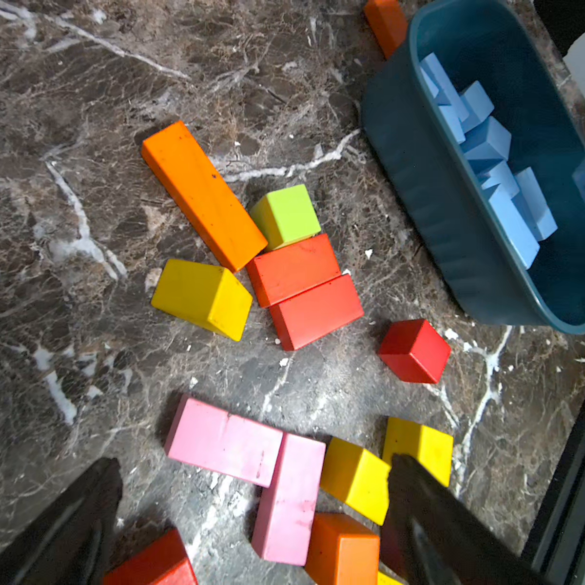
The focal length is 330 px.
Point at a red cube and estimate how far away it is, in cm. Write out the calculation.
Location: (415, 352)
Endpoints: (395, 373), (436, 332)
Apparent size = sqrt((436 - 395)**2 + (373 - 332)**2) = 58 px
Physical size ~ 3.9 cm
Distance from the camera = focal length * physical size / apparent size = 330 * 3.9 / 58 = 22.2 cm
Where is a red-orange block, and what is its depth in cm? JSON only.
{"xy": [298, 266], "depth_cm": 20.9}
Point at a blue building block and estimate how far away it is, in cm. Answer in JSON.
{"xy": [532, 205], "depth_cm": 27.8}
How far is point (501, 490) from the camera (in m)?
0.27
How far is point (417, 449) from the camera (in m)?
0.20
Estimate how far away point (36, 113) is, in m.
0.18
